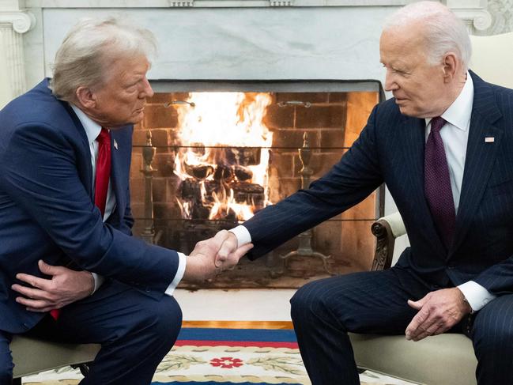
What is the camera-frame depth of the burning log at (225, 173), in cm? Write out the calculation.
Edges: (213, 175), (235, 175)
Real size across the line of sight ≈ 10.9 cm
Apparent size = 235 − 213 = 22 px
Focal length ≈ 840 px
Depth = focal length × real size ÷ apparent size = 840 × 10.9 ÷ 22 = 416.2 cm
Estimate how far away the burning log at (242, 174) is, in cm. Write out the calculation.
Edges: (234, 173), (252, 173)
Real size across the line of sight ≈ 9.4 cm
Apparent size = 252 − 234 = 18 px
Depth = focal length × real size ÷ apparent size = 840 × 9.4 ÷ 18 = 438.7 cm
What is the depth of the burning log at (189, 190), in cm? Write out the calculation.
Edges: (178, 189), (200, 189)
Real size across the line of sight ≈ 11.2 cm
Apparent size = 200 − 178 = 22 px
Depth = focal length × real size ÷ apparent size = 840 × 11.2 ÷ 22 = 427.6 cm
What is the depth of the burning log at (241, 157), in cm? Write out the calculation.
Edges: (225, 156), (260, 156)
Real size across the line of sight ≈ 17.2 cm
Apparent size = 260 − 225 = 35 px
Depth = focal length × real size ÷ apparent size = 840 × 17.2 ÷ 35 = 412.8 cm
